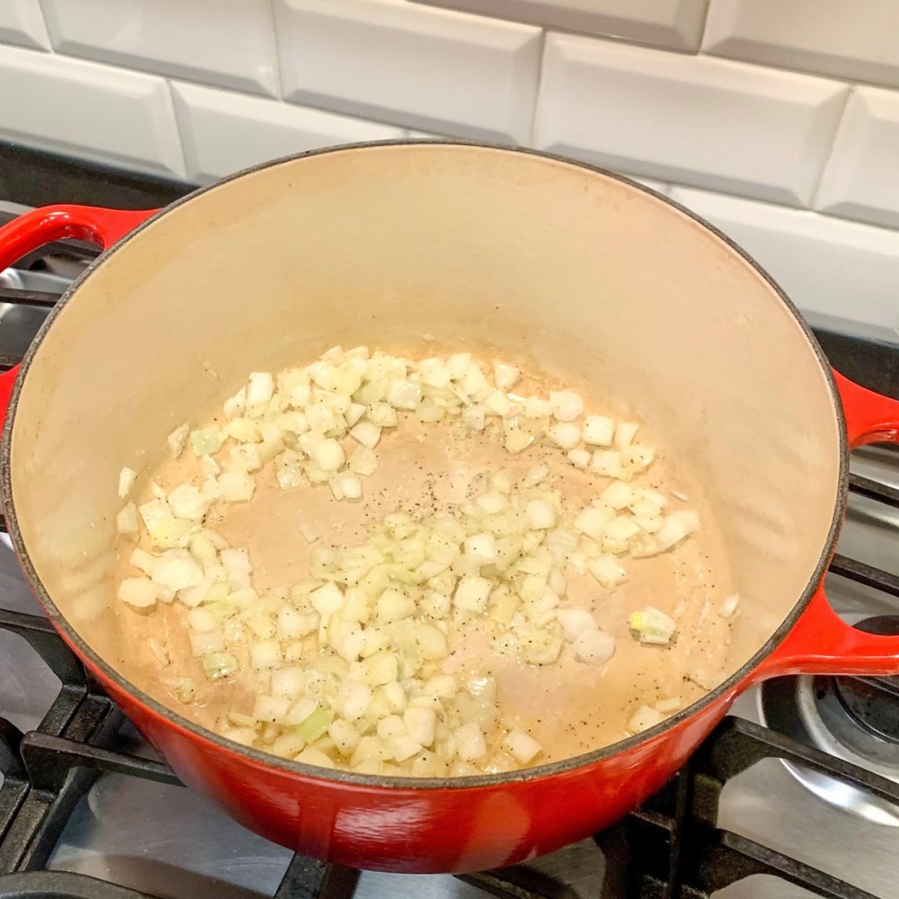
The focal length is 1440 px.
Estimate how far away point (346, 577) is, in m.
0.59
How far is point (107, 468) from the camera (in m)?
0.60
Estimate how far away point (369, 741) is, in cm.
54.1
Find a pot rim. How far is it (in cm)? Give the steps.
Location: (420, 783)
Edges: (7, 515), (839, 521)
Size in pixels = sqrt((839 - 7)**2 + (521 - 515)**2) = 832 px
Physical size ~ 25.5 cm
Depth = focal length * physical size / size in pixels = 1440 * 25.5 / 832 = 44.1 cm
